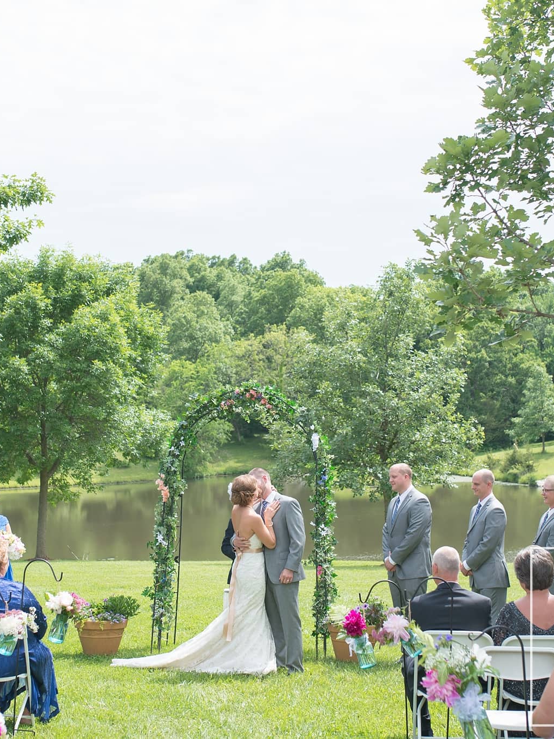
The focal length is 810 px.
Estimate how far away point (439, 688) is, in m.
3.63
